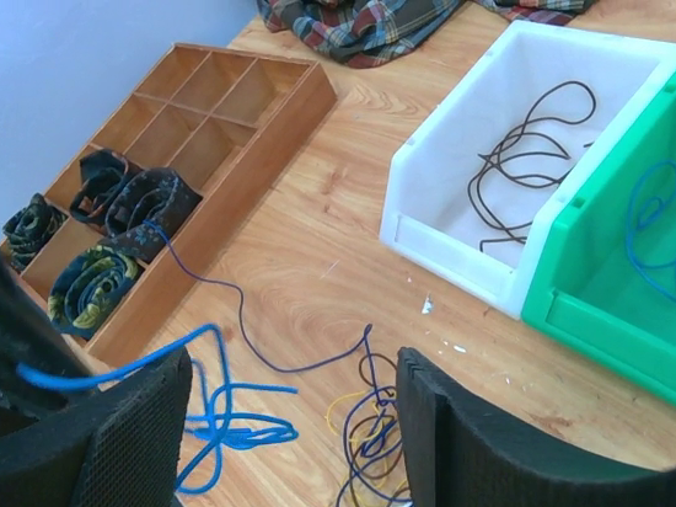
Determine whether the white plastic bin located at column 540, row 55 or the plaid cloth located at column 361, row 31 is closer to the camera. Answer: the white plastic bin
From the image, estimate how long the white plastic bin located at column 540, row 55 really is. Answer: 18.5 cm
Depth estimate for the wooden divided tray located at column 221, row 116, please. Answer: 55.3 cm
